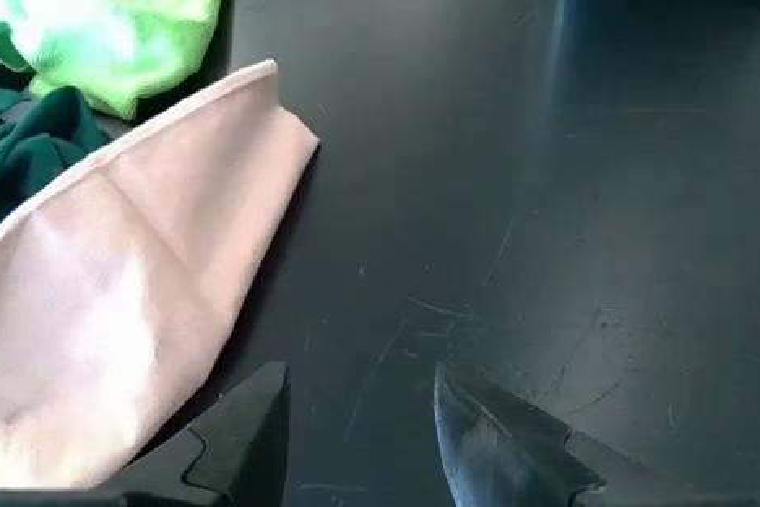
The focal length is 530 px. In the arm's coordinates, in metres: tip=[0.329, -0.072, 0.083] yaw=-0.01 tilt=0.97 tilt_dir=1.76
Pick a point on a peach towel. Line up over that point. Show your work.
Peach towel: pixel (106, 309)
Going straight down, the gripper lands at: (424, 494)
Gap right in the image ≈ -0.120 m
Gap up in the image ≈ 0.074 m
Image right, in the arm's axes = (cos(yaw), sin(yaw)) = (cos(-0.01), sin(-0.01)) = (1.000, -0.010)
Image up, in the arm's axes = (-sin(yaw), cos(yaw)) = (0.010, 1.000)
Move = gap right × image right + gap up × image up = -0.120 × (1.000, -0.010) + 0.074 × (0.010, 1.000) = (-0.119, 0.075) m
New position = tip + move = (0.329, -0.072) + (-0.119, 0.075) = (0.210, 0.003) m
Length of the move = √((-0.119)² + 0.075²) = 0.141 m
Lined up before the move (within 0.02 m)? 0.141 ≥ 0.02, so no
